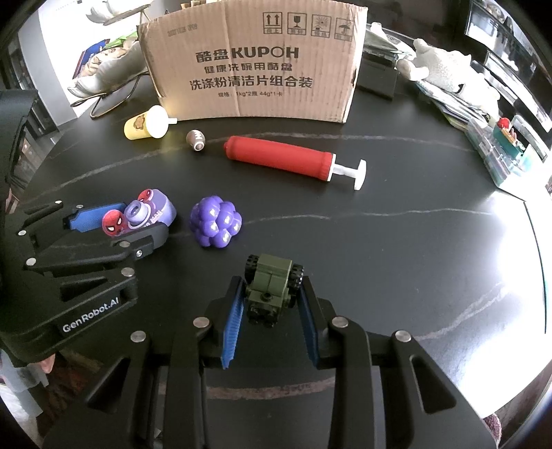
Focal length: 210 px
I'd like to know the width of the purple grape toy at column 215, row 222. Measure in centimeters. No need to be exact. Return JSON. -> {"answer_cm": 4}
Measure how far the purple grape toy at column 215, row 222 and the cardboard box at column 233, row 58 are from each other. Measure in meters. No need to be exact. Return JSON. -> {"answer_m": 0.17}
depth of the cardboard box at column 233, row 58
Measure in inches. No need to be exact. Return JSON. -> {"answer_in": 6}
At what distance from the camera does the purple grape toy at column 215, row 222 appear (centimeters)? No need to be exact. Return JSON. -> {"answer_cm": 14}
